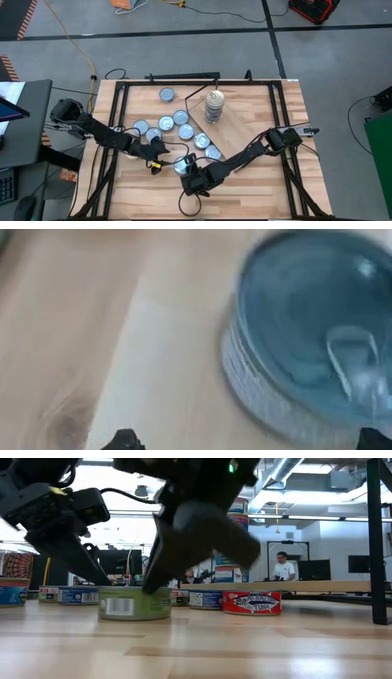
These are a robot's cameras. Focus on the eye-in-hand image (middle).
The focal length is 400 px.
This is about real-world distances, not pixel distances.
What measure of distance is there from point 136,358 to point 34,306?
0.045 meters

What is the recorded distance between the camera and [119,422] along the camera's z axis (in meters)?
0.146

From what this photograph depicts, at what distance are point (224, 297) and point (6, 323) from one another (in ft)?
0.295

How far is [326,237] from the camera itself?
0.526ft

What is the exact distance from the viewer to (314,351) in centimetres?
13.9

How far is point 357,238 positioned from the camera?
162mm

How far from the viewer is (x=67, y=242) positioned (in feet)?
0.598

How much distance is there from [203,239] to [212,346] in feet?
0.190

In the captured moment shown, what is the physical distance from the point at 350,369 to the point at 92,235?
12.4cm

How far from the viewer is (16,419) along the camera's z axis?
0.459 feet

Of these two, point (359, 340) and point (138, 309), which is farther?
point (138, 309)

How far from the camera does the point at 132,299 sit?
17.4 cm

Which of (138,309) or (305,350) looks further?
(138,309)

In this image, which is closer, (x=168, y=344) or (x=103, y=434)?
(x=103, y=434)

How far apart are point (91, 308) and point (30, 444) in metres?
0.059

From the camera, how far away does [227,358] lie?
161 mm

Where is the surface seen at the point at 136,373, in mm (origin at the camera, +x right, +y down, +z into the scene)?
(-23, 13, 157)

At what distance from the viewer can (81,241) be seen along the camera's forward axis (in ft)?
0.603

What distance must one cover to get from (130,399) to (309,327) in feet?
0.231

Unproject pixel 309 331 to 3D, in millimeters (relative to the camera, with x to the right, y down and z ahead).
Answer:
(40, -3, 143)

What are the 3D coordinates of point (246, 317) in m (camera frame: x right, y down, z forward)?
(0.018, -0.008, 0.141)
